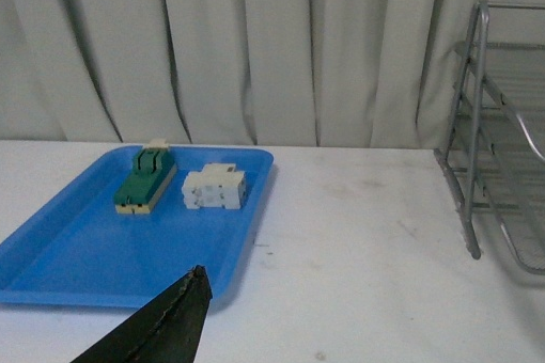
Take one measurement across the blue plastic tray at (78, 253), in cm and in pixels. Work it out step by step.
Actual size ≈ 27.2 cm
Edges: (23, 223), (251, 229)
Size in the image = √((251 - 23)² + (229 - 223)²) = 228 px
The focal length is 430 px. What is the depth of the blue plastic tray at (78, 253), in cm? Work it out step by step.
Distance = focal length · actual size / size in the image = 430 · 27.2 / 228 = 51.3 cm
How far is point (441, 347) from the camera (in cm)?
39.8
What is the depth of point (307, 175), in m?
0.668
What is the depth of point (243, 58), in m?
0.654
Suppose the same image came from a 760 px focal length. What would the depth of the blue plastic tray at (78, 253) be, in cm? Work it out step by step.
Distance = focal length · actual size / size in the image = 760 · 27.2 / 228 = 90.7 cm
